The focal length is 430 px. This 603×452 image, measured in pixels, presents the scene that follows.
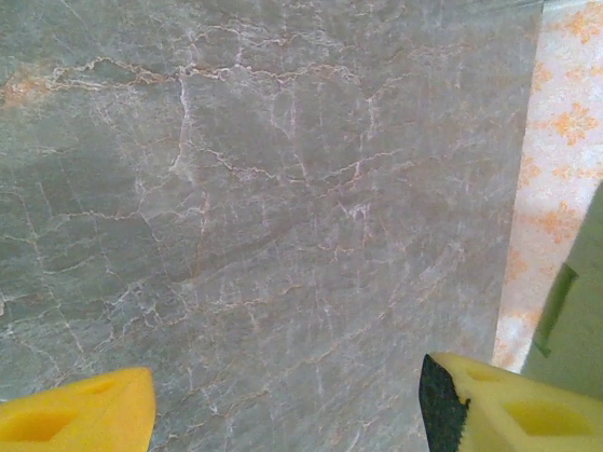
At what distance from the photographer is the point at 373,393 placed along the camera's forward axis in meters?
0.341

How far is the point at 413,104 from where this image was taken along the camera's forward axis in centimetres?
33.1

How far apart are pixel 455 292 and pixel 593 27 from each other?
1.479ft

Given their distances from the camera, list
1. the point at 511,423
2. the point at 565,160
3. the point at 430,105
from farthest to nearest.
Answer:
the point at 565,160 > the point at 430,105 > the point at 511,423

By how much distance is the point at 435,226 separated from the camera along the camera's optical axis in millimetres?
387

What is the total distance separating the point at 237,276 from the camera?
0.219 meters

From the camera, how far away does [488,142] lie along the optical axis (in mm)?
461

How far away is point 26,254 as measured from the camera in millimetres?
144

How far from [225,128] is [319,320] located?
140 millimetres

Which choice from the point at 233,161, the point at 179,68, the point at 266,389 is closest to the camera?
the point at 179,68

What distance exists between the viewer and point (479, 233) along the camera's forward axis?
18.66 inches

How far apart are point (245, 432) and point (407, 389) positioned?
197mm

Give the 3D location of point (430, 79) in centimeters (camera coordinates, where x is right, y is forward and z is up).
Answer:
(10.5, 34.7, 11.9)

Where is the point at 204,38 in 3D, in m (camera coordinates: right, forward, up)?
(-0.043, 0.186, 0.084)

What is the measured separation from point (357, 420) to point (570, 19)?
632 mm

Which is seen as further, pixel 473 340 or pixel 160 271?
pixel 473 340

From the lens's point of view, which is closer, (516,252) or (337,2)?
(337,2)

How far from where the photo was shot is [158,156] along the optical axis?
0.176m

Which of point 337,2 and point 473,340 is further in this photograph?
point 473,340

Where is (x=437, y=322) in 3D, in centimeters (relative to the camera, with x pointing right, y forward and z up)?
(13.1, 41.6, -9.2)

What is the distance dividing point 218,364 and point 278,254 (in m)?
0.067

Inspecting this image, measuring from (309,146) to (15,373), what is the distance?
0.177 meters

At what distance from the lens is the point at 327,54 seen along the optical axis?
249mm
